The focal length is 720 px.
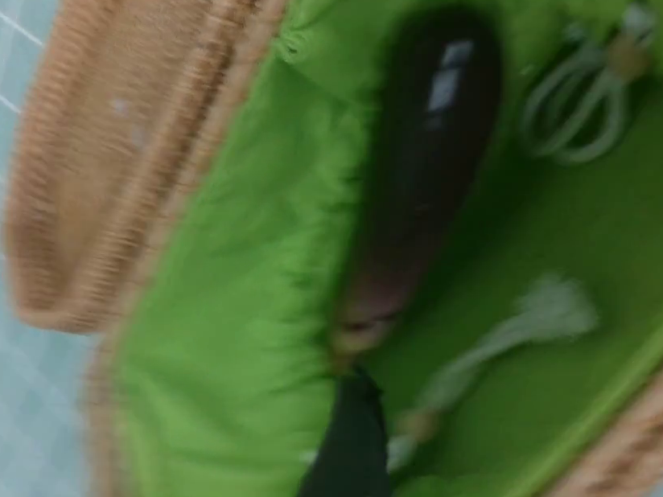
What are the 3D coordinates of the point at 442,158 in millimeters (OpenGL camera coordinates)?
(37, 30, -245)

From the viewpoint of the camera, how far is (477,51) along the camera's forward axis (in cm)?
23.7

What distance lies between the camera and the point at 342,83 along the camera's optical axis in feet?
0.804

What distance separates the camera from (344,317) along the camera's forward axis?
0.914 ft

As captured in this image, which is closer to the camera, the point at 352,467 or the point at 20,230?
the point at 352,467

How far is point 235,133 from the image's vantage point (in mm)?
224

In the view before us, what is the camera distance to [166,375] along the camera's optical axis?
0.261 metres

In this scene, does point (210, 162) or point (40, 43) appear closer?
point (210, 162)

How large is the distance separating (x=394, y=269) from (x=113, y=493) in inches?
4.92

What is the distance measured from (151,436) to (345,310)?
3.31 inches

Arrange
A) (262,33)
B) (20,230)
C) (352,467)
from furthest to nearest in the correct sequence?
(20,230)
(262,33)
(352,467)

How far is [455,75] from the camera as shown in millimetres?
238

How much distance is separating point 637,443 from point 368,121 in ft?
0.473

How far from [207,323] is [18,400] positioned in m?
0.270

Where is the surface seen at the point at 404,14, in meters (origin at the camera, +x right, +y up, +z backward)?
(0.024, 0.077, -0.240)

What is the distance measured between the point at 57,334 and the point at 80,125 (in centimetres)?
15.6

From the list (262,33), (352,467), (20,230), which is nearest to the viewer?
(352,467)

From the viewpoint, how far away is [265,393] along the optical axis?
0.282 meters

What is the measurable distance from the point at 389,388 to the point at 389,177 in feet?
0.267

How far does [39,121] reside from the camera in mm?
355

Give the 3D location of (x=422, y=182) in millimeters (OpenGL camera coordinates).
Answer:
(31, 23, -249)

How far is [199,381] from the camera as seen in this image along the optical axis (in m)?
0.269

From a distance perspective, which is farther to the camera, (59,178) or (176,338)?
(59,178)
